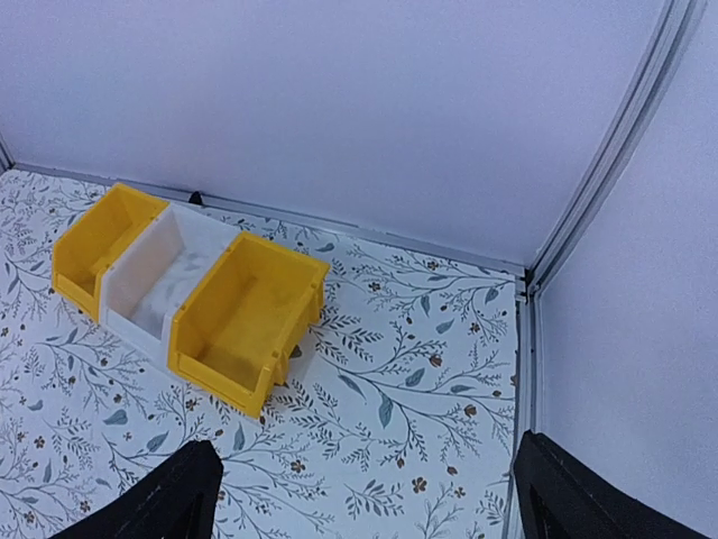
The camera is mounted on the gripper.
Sideways, where's the yellow bin at (238,328) compared to the fingertips?
Answer: It comes to 14.8 centimetres left.
